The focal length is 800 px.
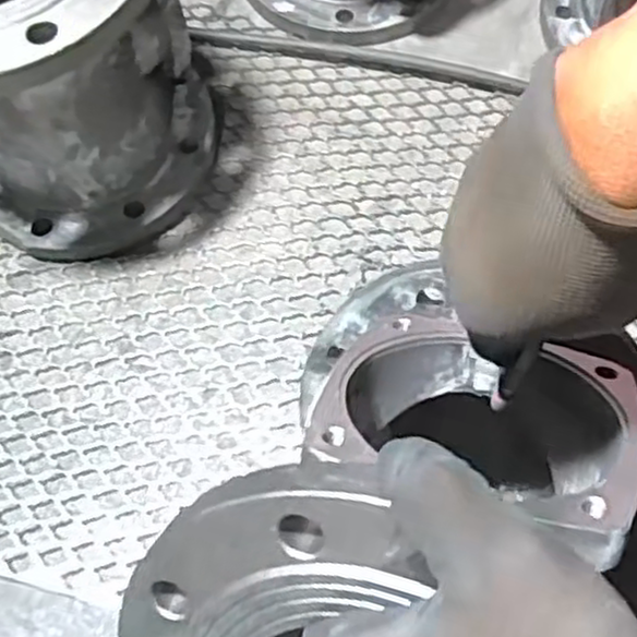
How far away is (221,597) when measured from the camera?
34.7 cm

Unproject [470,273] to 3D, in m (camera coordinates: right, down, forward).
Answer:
(0.063, -0.019, 0.325)

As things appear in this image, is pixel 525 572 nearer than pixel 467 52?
Yes

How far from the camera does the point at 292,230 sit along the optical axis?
737 millimetres

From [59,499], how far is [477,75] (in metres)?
0.545

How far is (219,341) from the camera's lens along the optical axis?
696mm

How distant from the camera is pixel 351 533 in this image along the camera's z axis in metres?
0.312

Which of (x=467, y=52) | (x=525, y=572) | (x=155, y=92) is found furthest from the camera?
(x=467, y=52)

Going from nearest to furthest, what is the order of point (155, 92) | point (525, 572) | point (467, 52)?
point (525, 572) → point (155, 92) → point (467, 52)

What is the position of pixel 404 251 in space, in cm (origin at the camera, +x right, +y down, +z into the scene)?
(7.9, -6.2, 72.4)

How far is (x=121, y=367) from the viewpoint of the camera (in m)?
0.692

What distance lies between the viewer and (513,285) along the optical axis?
30.4cm

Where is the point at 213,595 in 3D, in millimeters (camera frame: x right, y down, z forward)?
(-43, 115, 350)

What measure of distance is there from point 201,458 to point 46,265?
23.0cm

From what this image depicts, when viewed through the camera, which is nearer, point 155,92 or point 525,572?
point 525,572

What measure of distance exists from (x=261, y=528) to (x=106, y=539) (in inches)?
13.76

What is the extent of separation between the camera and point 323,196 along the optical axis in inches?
29.49

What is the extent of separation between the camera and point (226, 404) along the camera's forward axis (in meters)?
0.675

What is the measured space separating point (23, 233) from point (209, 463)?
0.259m

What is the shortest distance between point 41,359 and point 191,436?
0.147 meters

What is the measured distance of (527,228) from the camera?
0.282 meters

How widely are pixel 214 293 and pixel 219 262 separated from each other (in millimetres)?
31
